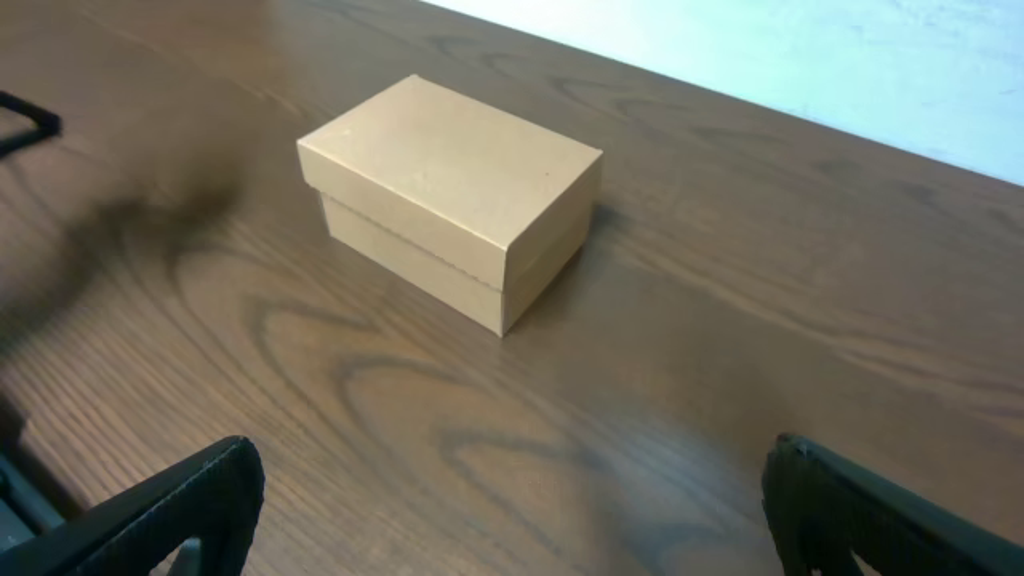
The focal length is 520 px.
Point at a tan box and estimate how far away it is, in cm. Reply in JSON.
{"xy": [456, 186], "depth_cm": 36.6}
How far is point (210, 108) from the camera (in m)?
0.61
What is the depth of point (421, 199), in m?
0.35
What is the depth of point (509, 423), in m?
0.36
